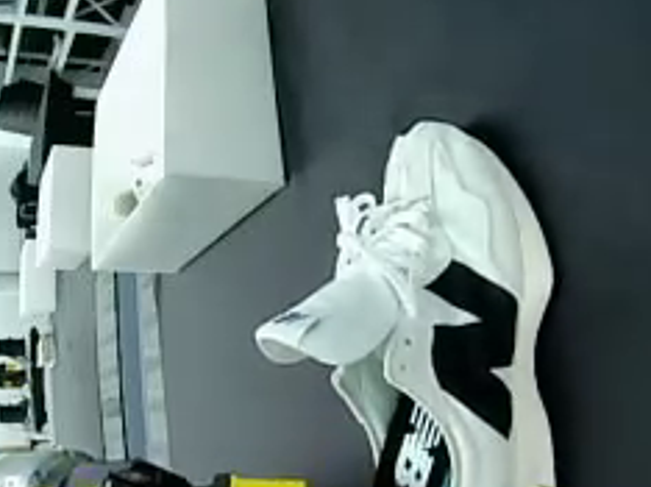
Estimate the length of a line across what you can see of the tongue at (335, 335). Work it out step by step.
Actual size ~ 4.6 cm
Opposite edges: (310, 295), (353, 363)
Size in pixels = sqrt((353 - 310)**2 + (363 - 295)**2) = 80 px
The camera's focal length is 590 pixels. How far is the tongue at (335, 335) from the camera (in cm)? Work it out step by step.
Distance from the camera = focal length * actual size / size in pixels = 590 * 4.6 / 80 = 33.9 cm
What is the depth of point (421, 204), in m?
0.356
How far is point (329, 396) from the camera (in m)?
0.558
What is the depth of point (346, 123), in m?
0.545
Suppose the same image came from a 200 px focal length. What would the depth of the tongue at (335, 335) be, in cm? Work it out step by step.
Distance from the camera = focal length * actual size / size in pixels = 200 * 4.6 / 80 = 11.5 cm
